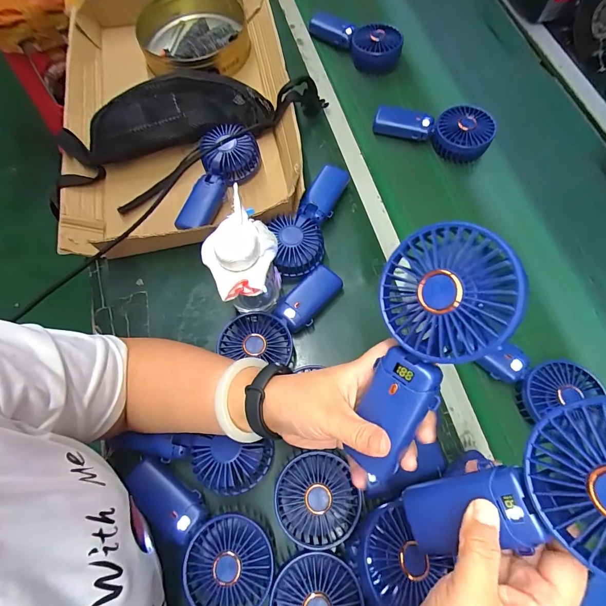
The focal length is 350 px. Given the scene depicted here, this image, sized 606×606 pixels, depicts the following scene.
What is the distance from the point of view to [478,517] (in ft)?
0.697

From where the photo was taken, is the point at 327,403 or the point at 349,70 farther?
the point at 349,70

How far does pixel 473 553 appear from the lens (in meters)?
0.198

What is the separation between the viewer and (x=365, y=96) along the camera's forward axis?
673 millimetres

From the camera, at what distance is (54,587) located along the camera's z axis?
8.18 inches

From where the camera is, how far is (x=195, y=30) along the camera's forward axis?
23.20 inches

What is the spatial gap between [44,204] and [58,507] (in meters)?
1.349

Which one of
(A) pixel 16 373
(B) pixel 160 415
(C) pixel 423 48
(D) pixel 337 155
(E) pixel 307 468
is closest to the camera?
(A) pixel 16 373

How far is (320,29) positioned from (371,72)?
0.399 feet

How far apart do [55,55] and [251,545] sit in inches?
50.33

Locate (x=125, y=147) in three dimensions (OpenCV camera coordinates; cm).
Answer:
(-26.4, -23.0, 52.3)

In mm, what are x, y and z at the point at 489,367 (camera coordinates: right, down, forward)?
(227, 79, 428)

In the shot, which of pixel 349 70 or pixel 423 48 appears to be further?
pixel 423 48

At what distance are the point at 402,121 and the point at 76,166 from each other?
51.0 cm

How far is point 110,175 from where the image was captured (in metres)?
0.535

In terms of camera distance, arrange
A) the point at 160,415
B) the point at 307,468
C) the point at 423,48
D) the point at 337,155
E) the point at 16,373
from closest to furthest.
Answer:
the point at 16,373 < the point at 160,415 < the point at 307,468 < the point at 337,155 < the point at 423,48

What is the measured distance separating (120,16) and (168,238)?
453 mm

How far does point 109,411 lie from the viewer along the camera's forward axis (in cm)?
32.6

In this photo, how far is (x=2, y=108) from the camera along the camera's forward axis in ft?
4.632

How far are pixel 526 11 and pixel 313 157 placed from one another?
53.0cm

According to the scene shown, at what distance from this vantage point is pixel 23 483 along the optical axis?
222mm

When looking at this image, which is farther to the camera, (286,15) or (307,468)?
(286,15)

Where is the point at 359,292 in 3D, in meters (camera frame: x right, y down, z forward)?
(0.078, -0.014, 0.486)
